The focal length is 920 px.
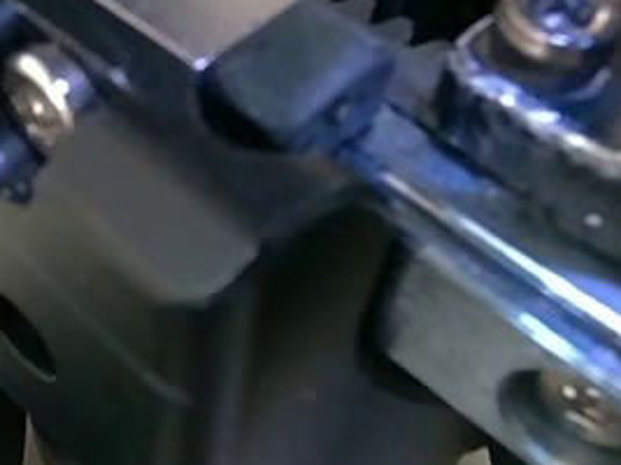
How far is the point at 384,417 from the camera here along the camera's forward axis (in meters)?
0.06

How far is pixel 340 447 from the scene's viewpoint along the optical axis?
0.06 metres

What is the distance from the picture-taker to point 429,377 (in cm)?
5.3

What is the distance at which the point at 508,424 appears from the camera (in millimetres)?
52

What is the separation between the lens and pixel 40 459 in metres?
0.08
